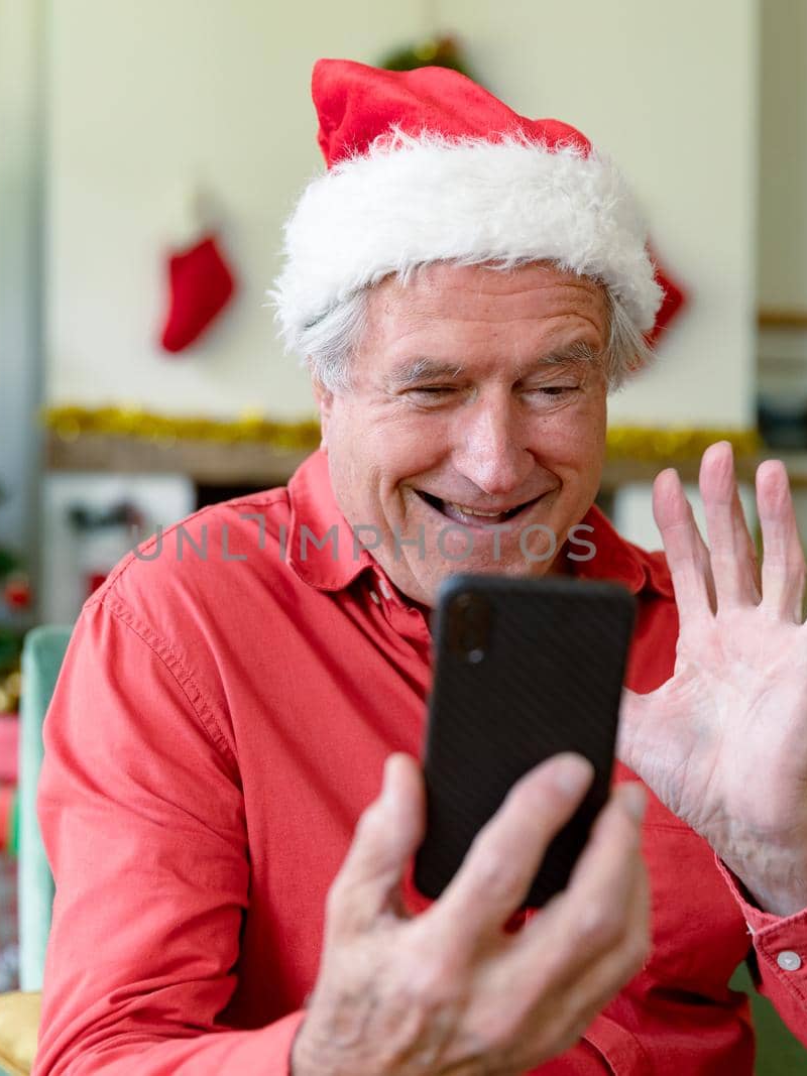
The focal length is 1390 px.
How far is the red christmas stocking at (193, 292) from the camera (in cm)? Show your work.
Edge pixels: (205, 231), (195, 344)
Actual span ≈ 30.5 cm
Span in the image = √((205 - 195)² + (344 - 231)²) = 113 px
Depth = focal length · actual span / span in the image = 1390 · 30.5 / 113 = 375.2 cm
